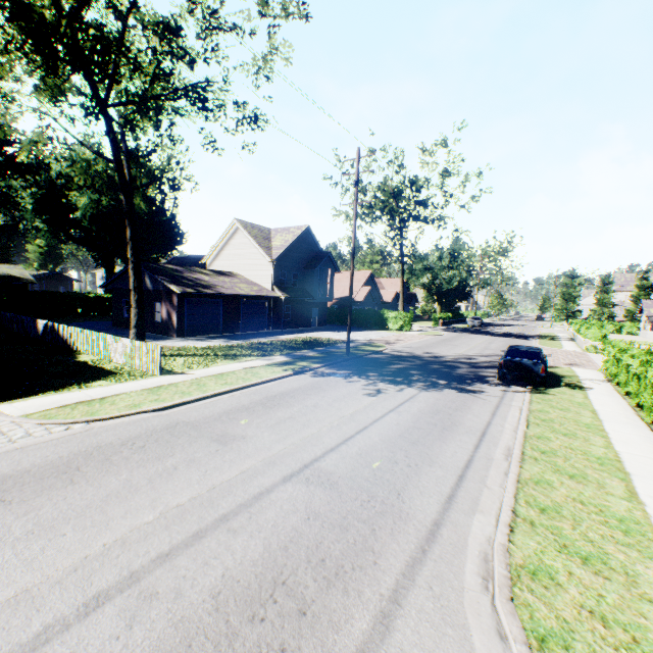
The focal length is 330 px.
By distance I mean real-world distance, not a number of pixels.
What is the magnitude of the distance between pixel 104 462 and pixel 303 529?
441 cm

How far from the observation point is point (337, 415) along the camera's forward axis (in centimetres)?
981

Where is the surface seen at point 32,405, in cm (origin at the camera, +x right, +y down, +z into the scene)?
(-832, 223, 923)

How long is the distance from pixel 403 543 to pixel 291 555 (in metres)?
1.64

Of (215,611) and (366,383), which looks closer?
(215,611)

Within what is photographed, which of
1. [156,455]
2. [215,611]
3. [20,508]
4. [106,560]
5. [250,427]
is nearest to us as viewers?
[215,611]

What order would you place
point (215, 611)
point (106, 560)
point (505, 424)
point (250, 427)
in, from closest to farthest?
point (215, 611)
point (106, 560)
point (250, 427)
point (505, 424)

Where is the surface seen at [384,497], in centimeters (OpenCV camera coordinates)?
(104, 308, 588)

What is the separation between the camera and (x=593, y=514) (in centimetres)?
549

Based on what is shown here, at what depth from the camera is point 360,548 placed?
4.62 m

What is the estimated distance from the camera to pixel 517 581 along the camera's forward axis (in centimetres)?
409

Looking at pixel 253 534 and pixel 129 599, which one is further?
pixel 253 534

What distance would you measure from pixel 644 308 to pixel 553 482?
55.7 m

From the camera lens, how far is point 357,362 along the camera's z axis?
1825cm

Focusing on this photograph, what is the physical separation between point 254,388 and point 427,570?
9.07m

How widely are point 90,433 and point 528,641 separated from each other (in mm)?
8960

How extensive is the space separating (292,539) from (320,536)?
42 centimetres

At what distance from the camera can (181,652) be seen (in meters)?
3.17

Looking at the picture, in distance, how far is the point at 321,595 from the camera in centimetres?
385

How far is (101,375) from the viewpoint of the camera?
12.8 m

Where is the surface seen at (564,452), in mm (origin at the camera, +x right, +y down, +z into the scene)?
(5706, 3018, 7820)

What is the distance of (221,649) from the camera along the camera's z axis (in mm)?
3217

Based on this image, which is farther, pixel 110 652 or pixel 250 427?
pixel 250 427
